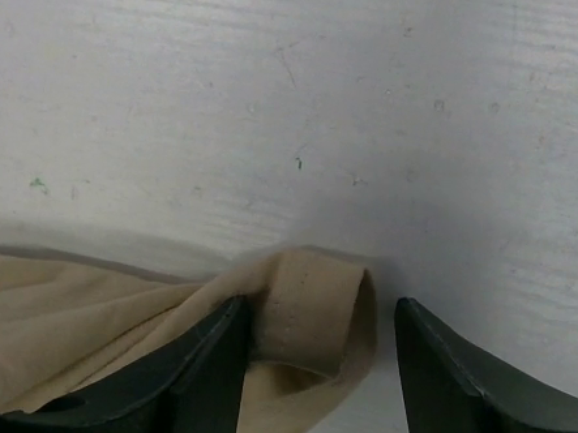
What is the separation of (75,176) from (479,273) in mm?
123

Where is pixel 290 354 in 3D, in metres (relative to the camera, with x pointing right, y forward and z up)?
(0.000, 0.140, -0.038)

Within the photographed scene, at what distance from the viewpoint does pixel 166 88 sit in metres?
0.15

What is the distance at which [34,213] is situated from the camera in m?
0.17

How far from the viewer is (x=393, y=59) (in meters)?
0.13

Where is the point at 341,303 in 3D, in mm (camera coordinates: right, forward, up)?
(14, 138, -24)

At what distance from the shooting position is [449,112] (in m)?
0.13

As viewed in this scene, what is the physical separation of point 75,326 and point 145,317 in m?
0.02

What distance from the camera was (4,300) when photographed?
0.16 metres

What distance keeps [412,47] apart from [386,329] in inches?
3.10

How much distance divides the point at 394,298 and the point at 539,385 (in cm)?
6.7

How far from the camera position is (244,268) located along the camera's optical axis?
14.9cm

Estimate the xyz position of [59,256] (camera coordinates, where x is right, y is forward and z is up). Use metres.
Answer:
(-0.075, 0.172, -0.013)

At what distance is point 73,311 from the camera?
15.7 centimetres

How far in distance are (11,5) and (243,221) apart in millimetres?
88

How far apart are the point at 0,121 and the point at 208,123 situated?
0.221ft

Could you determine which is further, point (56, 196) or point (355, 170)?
point (56, 196)

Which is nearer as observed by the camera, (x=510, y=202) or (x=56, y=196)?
(x=510, y=202)

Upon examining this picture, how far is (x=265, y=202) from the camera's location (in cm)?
14.9

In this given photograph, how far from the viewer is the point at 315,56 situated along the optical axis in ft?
0.44

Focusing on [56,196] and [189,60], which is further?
[56,196]
